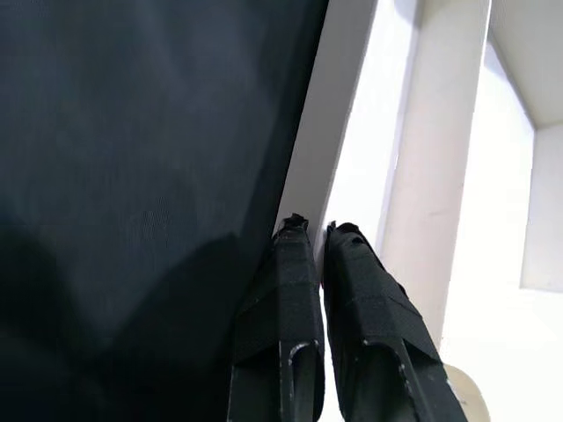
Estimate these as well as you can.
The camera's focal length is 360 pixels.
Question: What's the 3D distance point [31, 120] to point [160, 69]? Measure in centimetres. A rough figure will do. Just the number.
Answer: 4

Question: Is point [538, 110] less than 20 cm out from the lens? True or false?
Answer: False.

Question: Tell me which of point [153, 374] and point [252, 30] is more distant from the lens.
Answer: point [252, 30]

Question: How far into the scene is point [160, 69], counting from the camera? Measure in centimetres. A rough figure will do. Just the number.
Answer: 11

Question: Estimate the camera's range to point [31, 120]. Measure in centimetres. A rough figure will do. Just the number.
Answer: 9

